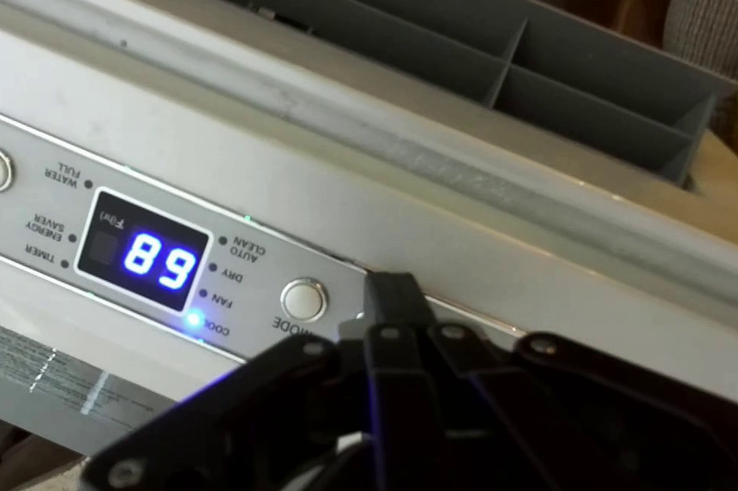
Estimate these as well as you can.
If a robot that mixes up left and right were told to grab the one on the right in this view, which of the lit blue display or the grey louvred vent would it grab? the lit blue display
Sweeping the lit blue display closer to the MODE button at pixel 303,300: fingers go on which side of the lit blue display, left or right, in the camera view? left
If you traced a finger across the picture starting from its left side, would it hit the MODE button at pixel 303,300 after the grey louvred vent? no
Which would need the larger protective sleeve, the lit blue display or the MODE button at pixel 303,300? the lit blue display
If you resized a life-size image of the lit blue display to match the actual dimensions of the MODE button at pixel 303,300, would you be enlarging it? no
